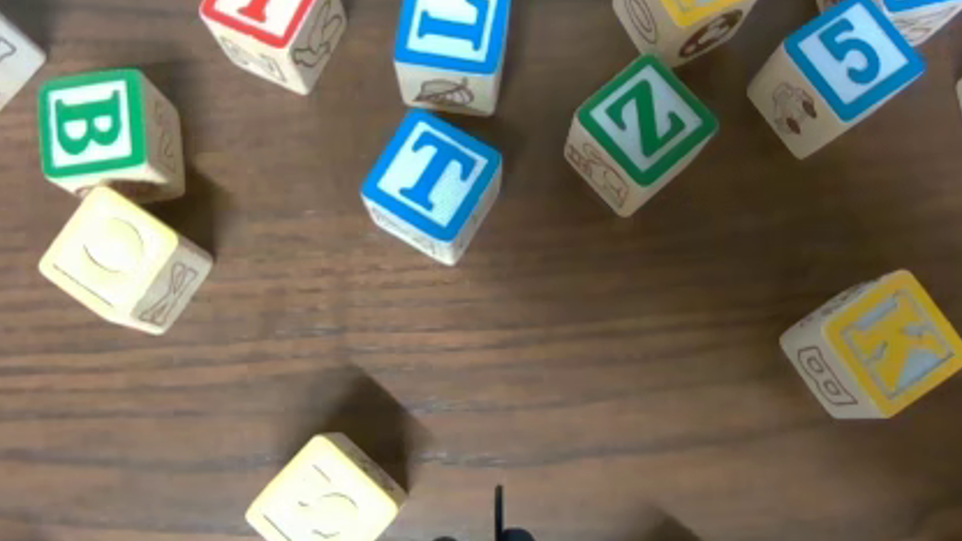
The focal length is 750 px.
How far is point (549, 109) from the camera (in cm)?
24.1
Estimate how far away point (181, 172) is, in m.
0.237
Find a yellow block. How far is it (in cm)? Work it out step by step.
Location: (893, 338)
Edges: (862, 295), (929, 389)
Size in pixels = √((929 - 862)² + (389 - 295)²) = 115 px
Real size ≈ 3.0 cm
Distance from the camera = focal length · real size / size in pixels = 750 · 3.0 / 115 = 19.6 cm
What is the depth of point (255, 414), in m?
0.230
